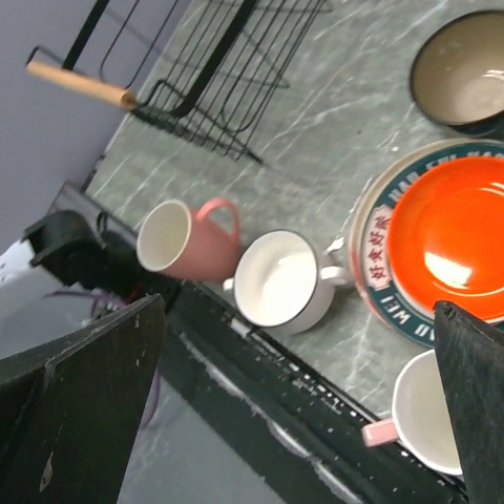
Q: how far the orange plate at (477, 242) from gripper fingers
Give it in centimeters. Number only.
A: 30.5
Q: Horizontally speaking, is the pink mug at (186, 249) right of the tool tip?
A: no
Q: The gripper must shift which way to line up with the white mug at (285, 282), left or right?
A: left
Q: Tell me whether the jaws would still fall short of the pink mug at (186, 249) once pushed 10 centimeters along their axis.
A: yes
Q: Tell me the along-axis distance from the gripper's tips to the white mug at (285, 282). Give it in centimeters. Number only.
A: 23.2
